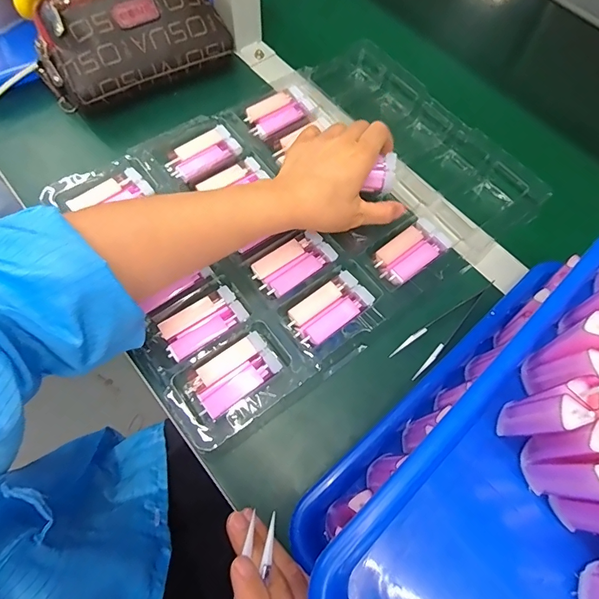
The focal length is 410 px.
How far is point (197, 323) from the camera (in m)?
0.340
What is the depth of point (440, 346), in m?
0.360
